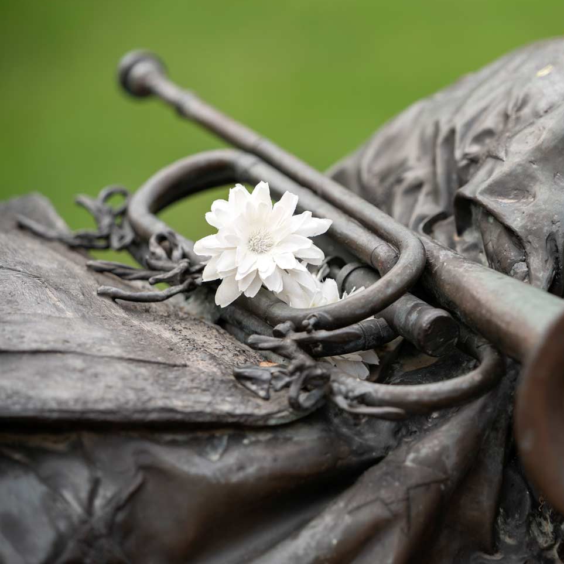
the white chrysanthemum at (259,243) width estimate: 6.4 centimeters
